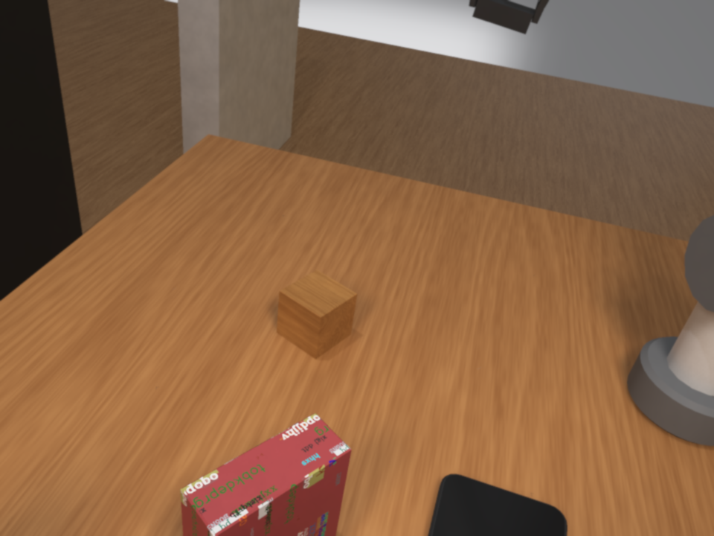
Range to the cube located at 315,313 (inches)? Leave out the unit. 17.5
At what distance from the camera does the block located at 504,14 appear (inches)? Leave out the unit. 30.5
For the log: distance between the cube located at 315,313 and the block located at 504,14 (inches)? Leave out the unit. 20.7
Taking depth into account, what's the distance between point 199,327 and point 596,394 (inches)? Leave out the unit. 12.3
